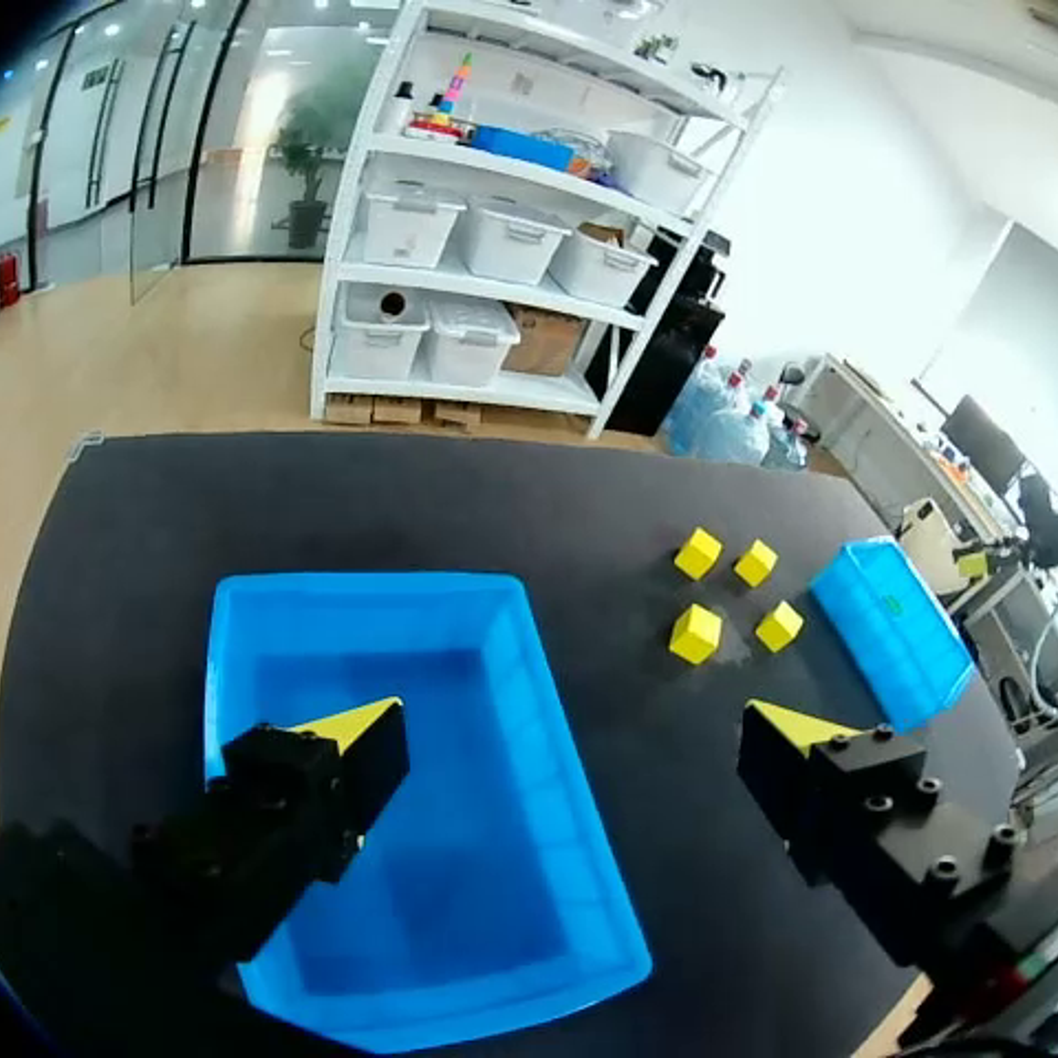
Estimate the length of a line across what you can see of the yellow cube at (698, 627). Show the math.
Physical size ~ 4.2 cm
Edges: (683, 658), (707, 611)
Size in the image = sqrt((707 - 683)**2 + (658 - 611)**2) = 53 px
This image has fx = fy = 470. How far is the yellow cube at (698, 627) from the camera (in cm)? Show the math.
Distance from the camera = focal length * physical size / size in the image = 470 * 4.2 / 53 = 37.2 cm
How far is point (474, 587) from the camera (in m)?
0.247
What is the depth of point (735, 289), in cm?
210.1
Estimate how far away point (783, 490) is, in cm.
65.9
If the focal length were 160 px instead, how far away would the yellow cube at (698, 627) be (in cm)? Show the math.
Distance from the camera = focal length * physical size / size in the image = 160 * 4.2 / 53 = 12.7 cm
